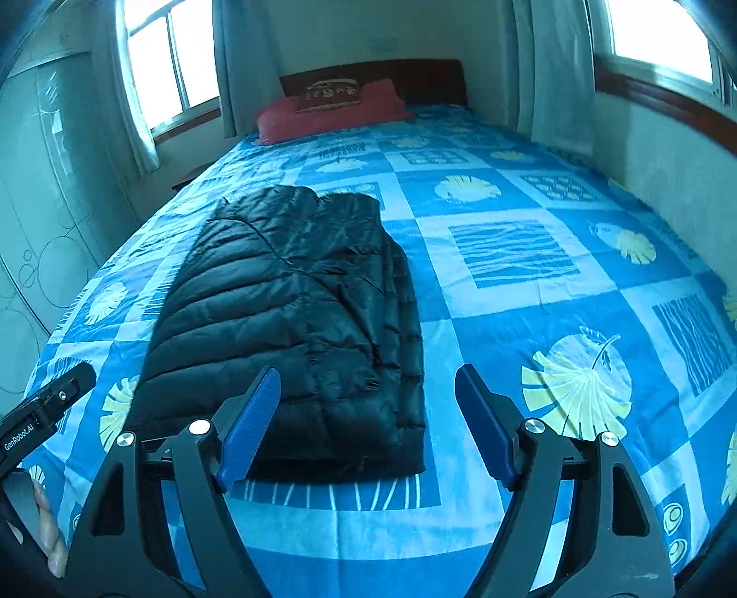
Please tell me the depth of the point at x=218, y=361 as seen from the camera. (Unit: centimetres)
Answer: Approximately 16.0 cm.
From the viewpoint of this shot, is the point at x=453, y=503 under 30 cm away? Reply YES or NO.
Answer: YES.
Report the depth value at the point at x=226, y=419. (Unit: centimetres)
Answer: Approximately 7.6 cm.
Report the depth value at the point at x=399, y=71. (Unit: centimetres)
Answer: Approximately 132.8 cm.
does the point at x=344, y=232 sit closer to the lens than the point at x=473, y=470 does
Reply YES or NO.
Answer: NO.
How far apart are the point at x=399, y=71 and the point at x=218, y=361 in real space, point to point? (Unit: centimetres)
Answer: Approximately 186.9 cm.
